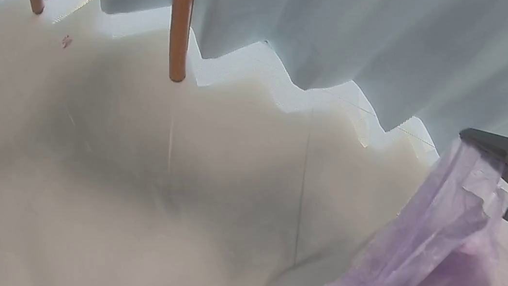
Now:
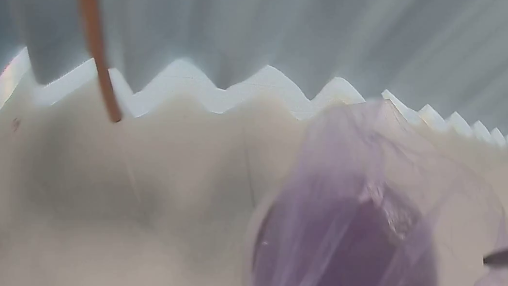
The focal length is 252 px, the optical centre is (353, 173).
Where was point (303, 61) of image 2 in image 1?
[391, 88]
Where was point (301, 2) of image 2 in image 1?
[412, 26]
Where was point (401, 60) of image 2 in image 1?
[485, 117]
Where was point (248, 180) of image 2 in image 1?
[298, 195]
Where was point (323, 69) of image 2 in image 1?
[407, 105]
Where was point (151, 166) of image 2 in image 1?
[198, 142]
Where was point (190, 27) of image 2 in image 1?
[288, 12]
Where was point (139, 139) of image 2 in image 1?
[194, 109]
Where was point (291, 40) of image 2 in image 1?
[386, 62]
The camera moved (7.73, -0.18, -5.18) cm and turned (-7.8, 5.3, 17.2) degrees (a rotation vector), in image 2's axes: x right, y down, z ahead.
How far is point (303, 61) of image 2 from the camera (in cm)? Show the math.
Match in image 1: (391, 88)
Lens distortion: too large to triangulate
Depth by eye ≈ 51.5 cm
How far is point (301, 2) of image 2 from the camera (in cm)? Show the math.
Match in image 1: (412, 26)
Lens distortion: too large to triangulate
Depth by eye ≈ 41.4 cm
